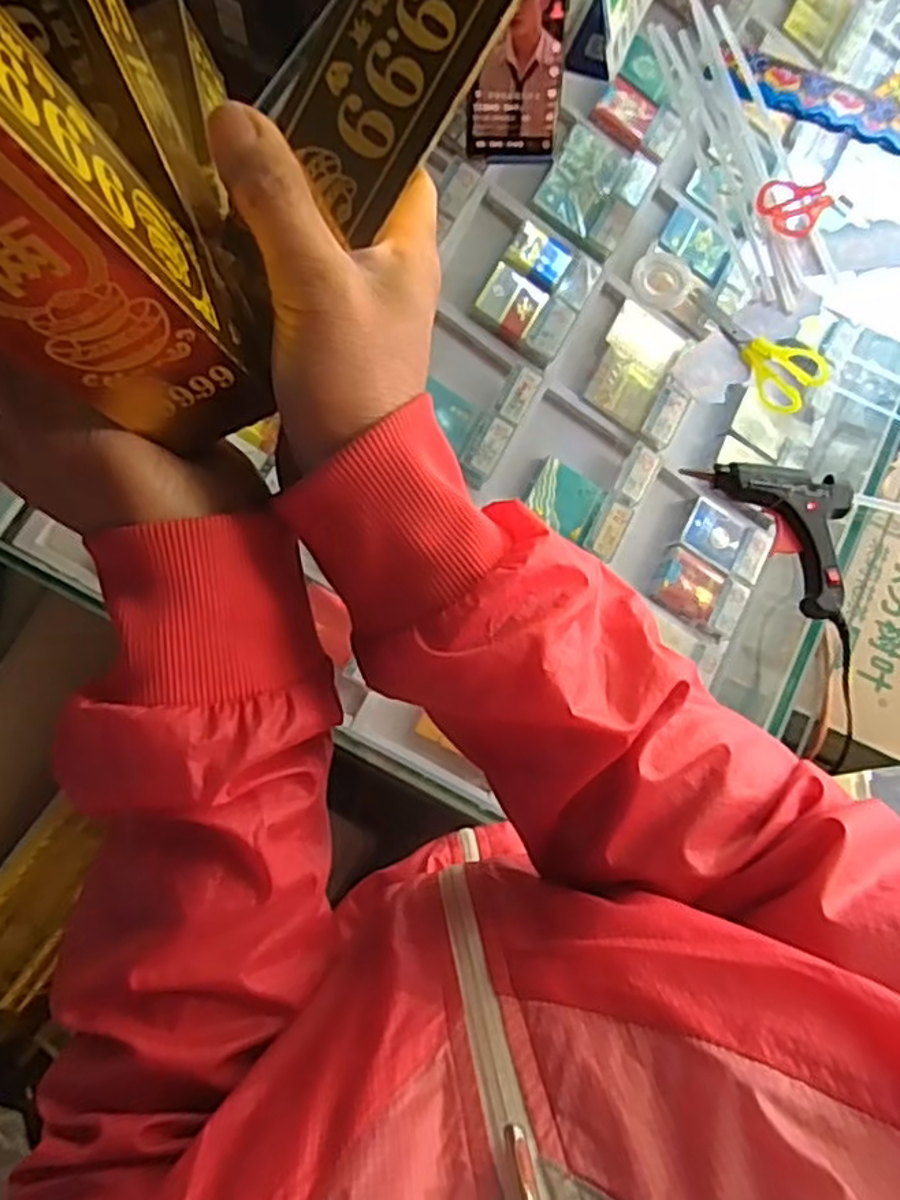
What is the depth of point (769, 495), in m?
0.558
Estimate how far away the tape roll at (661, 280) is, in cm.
64.2
